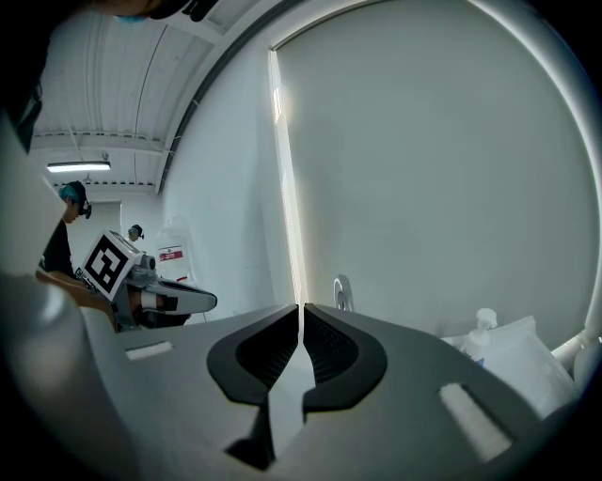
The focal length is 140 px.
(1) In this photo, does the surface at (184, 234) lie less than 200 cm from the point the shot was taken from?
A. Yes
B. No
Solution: A
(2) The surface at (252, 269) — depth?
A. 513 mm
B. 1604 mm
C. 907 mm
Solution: A
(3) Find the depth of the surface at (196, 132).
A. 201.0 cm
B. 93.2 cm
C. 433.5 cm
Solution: B
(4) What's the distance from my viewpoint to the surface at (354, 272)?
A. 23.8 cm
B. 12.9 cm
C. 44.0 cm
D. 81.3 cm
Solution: C
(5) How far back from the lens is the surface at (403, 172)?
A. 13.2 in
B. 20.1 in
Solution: A
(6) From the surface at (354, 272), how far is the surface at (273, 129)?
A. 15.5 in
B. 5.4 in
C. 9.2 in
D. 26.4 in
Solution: D
